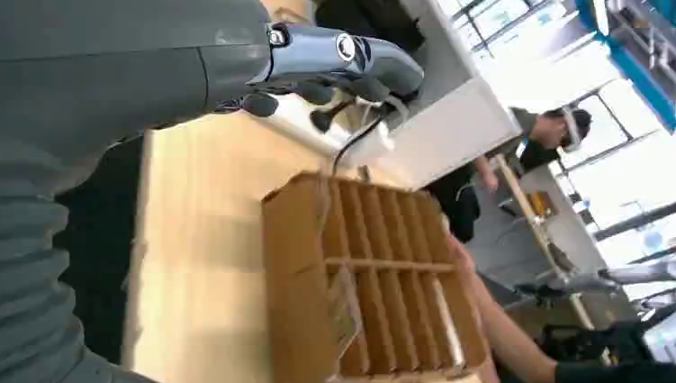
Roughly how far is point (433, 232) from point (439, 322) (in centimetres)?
10.5

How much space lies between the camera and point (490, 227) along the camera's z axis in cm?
250.3

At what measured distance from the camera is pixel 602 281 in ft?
5.804

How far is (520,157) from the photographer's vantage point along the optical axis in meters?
2.712

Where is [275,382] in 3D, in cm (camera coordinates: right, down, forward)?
(-5.5, 16.8, 33.9)

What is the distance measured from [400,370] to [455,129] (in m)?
0.479

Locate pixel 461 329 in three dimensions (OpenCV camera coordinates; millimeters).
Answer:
(124, 139, 392)

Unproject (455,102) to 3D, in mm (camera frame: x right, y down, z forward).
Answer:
(198, -150, 652)

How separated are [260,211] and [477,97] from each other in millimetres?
425

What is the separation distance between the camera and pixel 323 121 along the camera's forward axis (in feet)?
1.828

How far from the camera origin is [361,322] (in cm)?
35.0

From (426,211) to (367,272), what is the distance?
0.432 feet

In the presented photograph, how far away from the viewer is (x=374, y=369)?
1.108 feet

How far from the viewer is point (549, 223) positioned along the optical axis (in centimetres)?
247.3

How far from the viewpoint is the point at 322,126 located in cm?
56.0

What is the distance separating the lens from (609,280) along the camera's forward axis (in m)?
1.746
